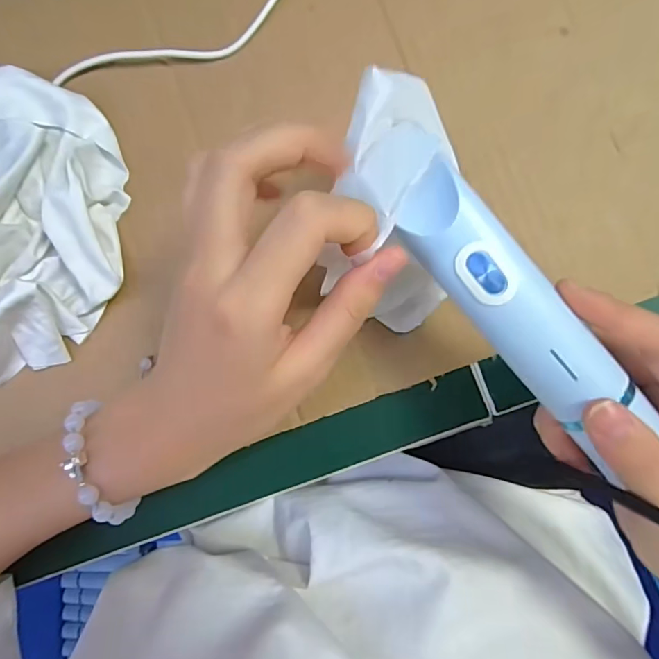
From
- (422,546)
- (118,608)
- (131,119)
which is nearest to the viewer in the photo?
(118,608)

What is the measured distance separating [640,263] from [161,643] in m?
0.310

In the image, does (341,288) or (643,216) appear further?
(643,216)

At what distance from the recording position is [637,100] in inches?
10.81

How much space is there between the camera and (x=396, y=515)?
311mm

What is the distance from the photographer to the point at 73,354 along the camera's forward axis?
260mm

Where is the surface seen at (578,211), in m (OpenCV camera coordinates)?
(0.132, -0.063, 0.274)

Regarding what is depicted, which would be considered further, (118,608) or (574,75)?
(574,75)

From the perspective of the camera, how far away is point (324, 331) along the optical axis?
0.176 meters

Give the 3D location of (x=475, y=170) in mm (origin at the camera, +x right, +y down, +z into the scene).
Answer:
(77, -85, 269)

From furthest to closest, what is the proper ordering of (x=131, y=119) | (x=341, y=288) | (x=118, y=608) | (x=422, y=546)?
(x=422, y=546)
(x=131, y=119)
(x=118, y=608)
(x=341, y=288)

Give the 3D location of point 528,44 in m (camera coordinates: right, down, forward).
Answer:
(0.105, -0.152, 0.272)

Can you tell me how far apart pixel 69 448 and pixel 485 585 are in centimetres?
24.5

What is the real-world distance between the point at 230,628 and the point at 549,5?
367mm

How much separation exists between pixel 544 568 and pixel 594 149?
250 millimetres

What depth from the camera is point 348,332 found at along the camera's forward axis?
0.180 metres

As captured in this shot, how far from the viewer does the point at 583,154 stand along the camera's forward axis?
0.899 ft

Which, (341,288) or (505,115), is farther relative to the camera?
(505,115)

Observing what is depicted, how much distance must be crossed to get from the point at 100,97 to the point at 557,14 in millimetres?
251

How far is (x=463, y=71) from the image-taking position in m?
0.271

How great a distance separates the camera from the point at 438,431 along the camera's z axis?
0.890 ft

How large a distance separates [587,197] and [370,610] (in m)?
0.265

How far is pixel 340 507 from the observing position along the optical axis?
316 mm
